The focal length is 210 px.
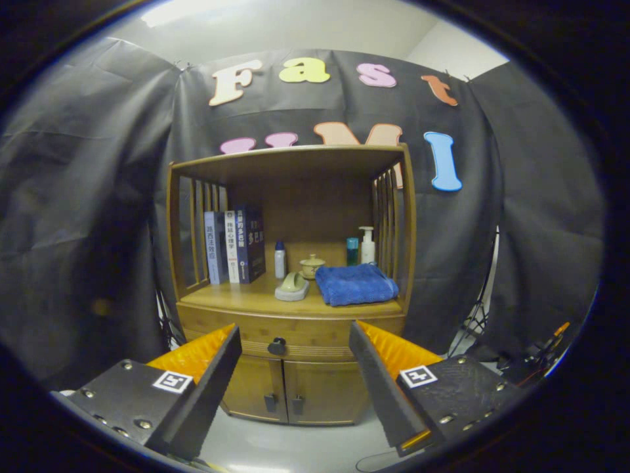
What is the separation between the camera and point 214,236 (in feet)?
1.920

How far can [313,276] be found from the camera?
643mm

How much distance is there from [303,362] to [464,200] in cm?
92.3

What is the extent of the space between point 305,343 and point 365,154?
0.489m

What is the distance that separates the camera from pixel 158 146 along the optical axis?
64.8 cm

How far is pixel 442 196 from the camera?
2.518ft

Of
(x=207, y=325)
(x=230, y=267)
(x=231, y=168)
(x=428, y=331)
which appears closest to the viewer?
(x=207, y=325)

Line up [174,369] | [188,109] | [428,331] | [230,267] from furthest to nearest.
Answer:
[428,331] > [188,109] > [230,267] > [174,369]

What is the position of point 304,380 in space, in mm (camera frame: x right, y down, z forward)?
(-15, 418, 427)

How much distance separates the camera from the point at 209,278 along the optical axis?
0.593 meters

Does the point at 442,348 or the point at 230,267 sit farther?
the point at 442,348

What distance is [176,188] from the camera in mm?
443

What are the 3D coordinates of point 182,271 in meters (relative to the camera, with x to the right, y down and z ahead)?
(-0.332, 0.099, 0.459)

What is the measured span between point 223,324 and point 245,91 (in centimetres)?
103.1

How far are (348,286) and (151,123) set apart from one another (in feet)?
3.351

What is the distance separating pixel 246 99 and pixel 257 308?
3.063ft

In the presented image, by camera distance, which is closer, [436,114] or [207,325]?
[207,325]

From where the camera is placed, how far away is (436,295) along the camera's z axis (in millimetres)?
814

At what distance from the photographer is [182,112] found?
674 mm

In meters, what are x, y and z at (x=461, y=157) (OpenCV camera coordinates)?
(0.677, -0.412, 0.741)

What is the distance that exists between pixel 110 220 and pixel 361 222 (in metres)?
0.893

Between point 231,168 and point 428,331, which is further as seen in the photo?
point 428,331

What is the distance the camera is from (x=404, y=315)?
0.399 metres
